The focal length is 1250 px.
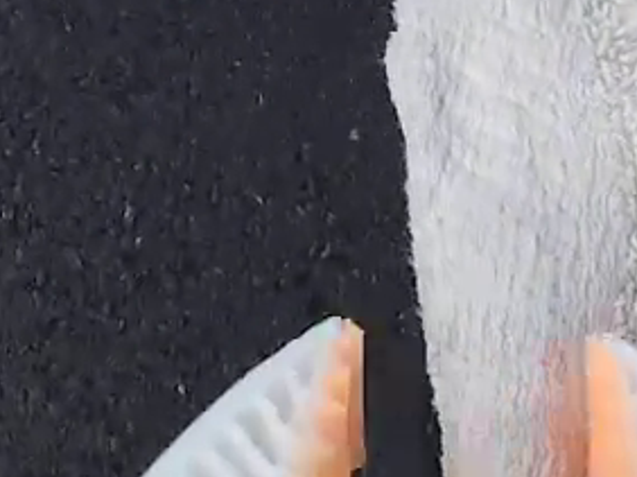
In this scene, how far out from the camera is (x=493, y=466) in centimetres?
12.6

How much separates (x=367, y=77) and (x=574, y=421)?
0.051m

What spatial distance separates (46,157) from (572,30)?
0.065 meters

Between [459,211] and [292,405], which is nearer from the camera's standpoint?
[292,405]

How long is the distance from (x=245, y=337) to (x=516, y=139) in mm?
40

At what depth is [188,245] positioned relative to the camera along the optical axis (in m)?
0.149

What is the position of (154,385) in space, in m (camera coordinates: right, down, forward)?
(-0.020, 0.018, 0.146)

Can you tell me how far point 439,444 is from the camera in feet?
0.437

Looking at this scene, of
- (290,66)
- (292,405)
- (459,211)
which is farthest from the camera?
(290,66)

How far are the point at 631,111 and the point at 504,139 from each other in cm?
1.5

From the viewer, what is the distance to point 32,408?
146mm

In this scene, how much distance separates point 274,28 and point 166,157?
2.1 cm

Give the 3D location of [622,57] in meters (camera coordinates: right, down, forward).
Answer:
(0.034, -0.020, 0.135)

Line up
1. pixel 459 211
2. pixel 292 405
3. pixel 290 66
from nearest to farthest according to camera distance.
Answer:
pixel 292 405 → pixel 459 211 → pixel 290 66

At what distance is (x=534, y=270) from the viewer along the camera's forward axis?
12.9cm

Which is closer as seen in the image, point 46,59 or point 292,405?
point 292,405

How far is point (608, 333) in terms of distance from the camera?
0.128m

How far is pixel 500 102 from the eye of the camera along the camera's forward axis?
5.24 inches

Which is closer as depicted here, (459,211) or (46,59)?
(459,211)

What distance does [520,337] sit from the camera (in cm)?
12.8

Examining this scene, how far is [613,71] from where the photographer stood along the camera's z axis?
13.5cm

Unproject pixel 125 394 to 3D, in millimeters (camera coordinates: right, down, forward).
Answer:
(-23, 19, 146)
